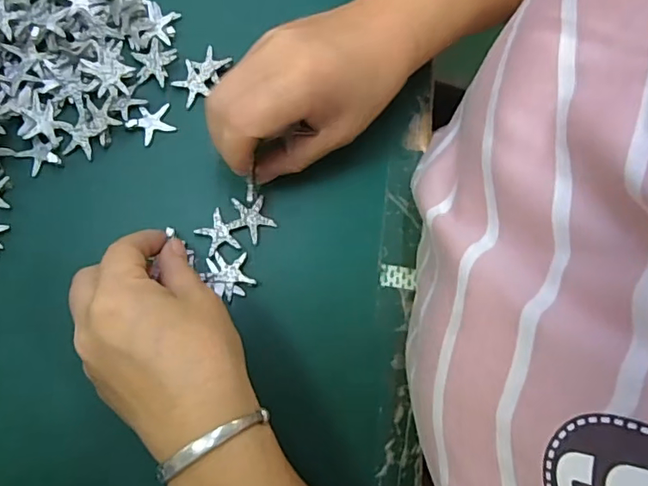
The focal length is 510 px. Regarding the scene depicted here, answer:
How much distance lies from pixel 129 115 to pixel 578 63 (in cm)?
24.3

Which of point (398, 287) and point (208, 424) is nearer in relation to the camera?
point (208, 424)

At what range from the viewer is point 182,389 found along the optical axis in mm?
212

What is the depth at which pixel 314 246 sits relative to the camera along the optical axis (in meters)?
0.312

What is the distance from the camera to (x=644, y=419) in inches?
5.53

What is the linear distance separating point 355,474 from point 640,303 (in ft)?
0.603

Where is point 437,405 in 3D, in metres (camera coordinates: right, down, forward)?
(0.040, 0.058, 0.194)

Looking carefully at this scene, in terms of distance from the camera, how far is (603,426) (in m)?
0.144

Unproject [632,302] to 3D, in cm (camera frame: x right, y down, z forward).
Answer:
(9.2, 1.8, 16.6)

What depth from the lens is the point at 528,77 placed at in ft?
0.702

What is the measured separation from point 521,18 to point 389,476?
0.783ft

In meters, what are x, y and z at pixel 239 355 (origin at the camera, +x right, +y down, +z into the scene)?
(-0.039, 0.051, 0.233)

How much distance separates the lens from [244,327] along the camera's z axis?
29.7cm

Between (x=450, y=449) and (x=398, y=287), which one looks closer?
(x=450, y=449)

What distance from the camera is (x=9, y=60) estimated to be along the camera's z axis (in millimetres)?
296

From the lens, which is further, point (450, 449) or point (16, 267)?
point (16, 267)

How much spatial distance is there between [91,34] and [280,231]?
0.174m

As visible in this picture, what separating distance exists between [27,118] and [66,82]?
0.032m

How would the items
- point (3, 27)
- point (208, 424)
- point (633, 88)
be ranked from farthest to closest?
point (3, 27)
point (208, 424)
point (633, 88)

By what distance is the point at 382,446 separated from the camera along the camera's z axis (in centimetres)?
29.5

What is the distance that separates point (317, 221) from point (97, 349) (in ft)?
0.485

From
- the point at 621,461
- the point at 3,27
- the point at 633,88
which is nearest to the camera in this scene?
the point at 621,461

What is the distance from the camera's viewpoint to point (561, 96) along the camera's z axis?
20.6cm
